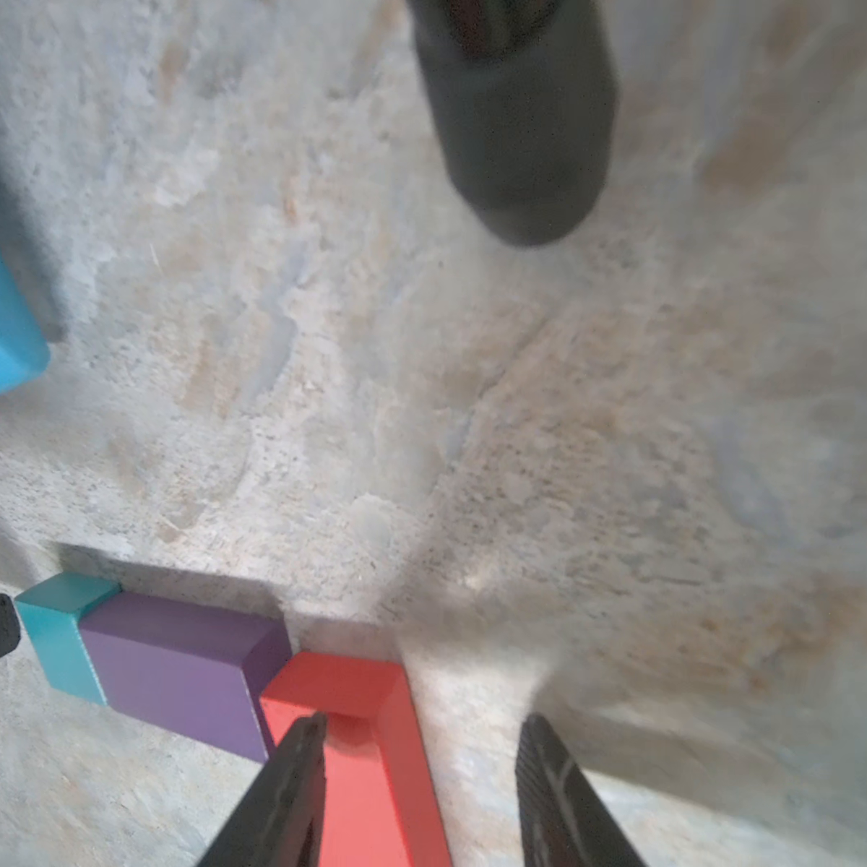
The side offset from the fingertips to the red block near (369, 758) works out to 1 centimeter to the left.
The distance between the lens and the red block near (369, 758) is 10 centimeters.
